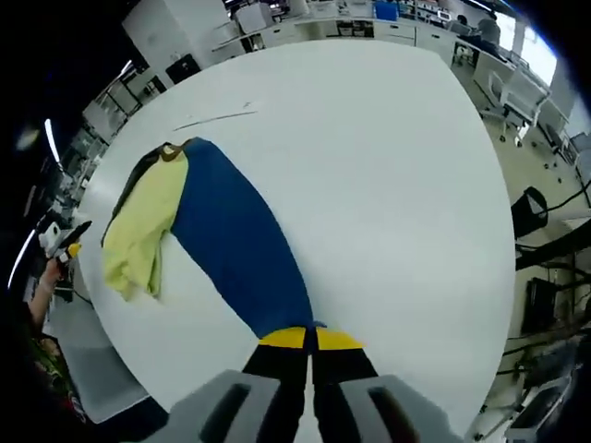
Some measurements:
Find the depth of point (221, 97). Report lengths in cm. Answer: 39.1 centimetres.
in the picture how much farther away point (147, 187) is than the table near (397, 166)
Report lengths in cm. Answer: 9.8 centimetres.
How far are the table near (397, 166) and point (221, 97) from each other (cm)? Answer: 48.6 centimetres.
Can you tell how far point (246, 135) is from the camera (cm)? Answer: 28.4 centimetres.
